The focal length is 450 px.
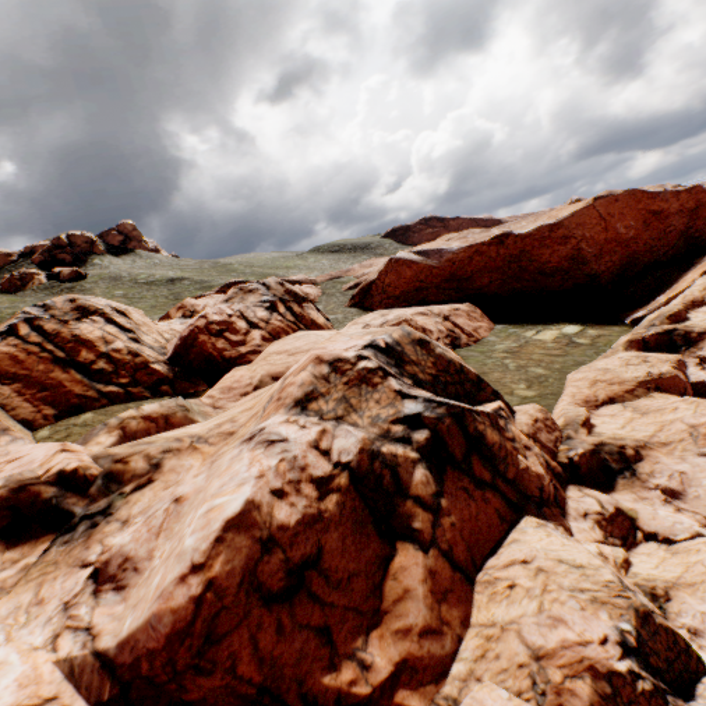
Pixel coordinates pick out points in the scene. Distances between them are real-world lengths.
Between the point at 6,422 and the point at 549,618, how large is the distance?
27368mm

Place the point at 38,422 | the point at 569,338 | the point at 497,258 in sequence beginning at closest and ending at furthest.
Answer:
the point at 38,422, the point at 569,338, the point at 497,258

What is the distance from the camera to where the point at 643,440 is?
57.8 ft

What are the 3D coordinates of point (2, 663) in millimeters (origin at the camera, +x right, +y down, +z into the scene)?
(-8074, 7121, 9917)

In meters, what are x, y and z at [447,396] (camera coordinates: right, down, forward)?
(3.40, 1.60, 16.75)

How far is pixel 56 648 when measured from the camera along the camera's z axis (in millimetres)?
10084

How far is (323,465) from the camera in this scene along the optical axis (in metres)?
11.9

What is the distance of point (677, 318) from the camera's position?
2757 cm

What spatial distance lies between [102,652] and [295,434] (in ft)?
21.3

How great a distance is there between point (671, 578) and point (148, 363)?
94.8 ft

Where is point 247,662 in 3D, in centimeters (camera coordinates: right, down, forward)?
(-204, 589, 858)

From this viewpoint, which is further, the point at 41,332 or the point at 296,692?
the point at 41,332

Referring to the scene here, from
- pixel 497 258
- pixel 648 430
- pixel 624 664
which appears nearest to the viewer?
pixel 624 664

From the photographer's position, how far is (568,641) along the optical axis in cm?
875

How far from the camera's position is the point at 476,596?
35.1 ft

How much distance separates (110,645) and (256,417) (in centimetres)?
786

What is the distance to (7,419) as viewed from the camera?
2413cm

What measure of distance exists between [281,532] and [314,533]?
858 mm

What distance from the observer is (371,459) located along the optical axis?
11910 millimetres

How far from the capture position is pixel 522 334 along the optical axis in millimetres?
36477

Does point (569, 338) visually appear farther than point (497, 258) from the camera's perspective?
No

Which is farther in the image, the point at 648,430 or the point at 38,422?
the point at 38,422

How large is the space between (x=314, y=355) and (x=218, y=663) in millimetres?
9938
